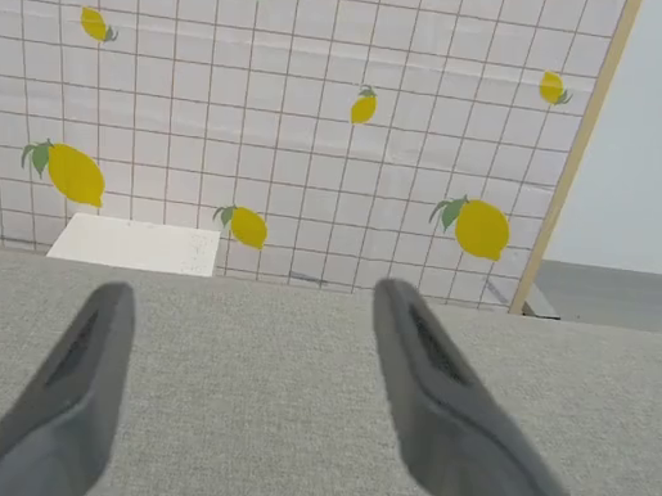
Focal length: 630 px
real distance point (444,31) to point (250,172)	307 millimetres
point-to-point distance point (278,194)–the lemon-patterned wall panel at pixel (129,36)	292 millimetres
range to the lemon-patterned wall panel at pixel (129,36)	780 millimetres
